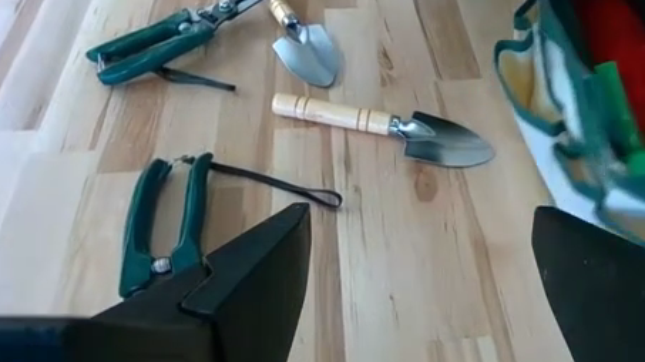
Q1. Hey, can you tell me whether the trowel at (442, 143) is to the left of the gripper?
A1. No.

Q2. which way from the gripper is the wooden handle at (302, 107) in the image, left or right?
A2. Left.

